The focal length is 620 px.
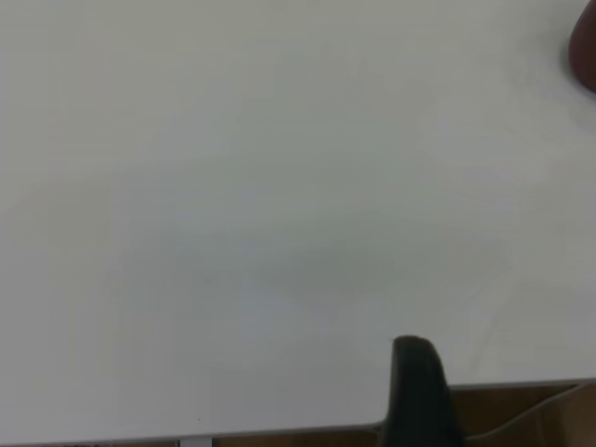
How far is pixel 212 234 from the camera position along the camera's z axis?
510mm

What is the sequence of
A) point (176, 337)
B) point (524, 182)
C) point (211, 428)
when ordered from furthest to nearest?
point (524, 182) > point (176, 337) > point (211, 428)

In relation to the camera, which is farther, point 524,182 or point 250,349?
point 524,182

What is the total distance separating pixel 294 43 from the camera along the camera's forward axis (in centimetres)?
59.6

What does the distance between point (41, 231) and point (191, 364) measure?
6.75 inches

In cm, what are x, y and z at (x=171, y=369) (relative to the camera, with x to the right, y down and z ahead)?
(-9.3, 10.9, 46.3)

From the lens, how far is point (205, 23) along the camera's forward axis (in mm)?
610

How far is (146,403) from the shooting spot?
45.2 centimetres

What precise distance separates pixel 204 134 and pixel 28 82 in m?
0.174

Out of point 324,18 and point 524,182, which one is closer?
point 524,182

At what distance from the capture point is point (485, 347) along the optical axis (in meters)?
0.461

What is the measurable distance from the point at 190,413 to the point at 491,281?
0.249m

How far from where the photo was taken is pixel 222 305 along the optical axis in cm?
48.3

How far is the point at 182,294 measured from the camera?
0.488m

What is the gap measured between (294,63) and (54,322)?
0.309 meters

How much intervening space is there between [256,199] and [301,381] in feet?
0.517

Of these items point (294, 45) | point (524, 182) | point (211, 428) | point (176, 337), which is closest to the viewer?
point (211, 428)

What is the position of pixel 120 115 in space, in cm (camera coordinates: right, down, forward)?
(-15.9, -9.7, 56.6)

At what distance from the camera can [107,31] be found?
2.000 feet

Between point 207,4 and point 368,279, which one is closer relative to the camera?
point 368,279

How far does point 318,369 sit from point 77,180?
26.1 cm

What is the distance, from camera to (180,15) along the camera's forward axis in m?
0.616

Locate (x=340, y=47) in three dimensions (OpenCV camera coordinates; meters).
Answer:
(0.040, -0.167, 0.592)
